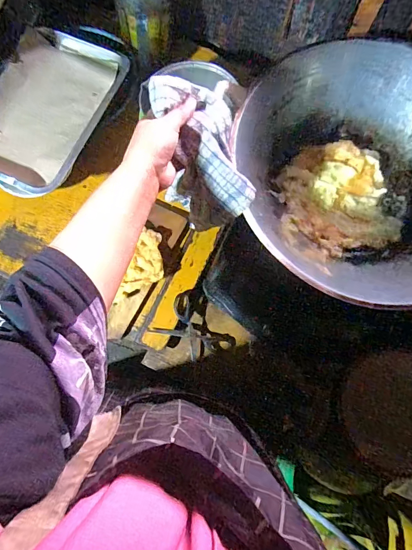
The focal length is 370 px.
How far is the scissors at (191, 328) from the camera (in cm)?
67.3
